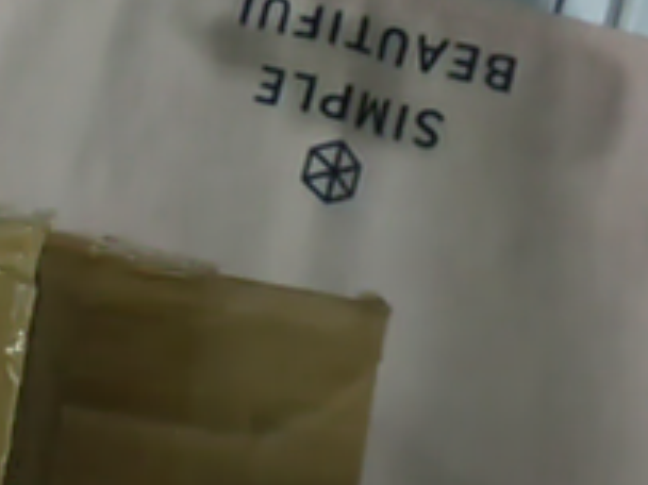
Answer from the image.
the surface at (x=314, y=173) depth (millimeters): 413
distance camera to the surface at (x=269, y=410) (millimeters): 236
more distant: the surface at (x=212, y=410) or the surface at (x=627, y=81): surface at (x=627, y=81)
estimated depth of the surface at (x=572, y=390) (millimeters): 418
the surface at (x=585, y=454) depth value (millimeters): 416
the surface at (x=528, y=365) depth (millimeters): 416
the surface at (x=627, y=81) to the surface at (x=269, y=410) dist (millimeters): 230
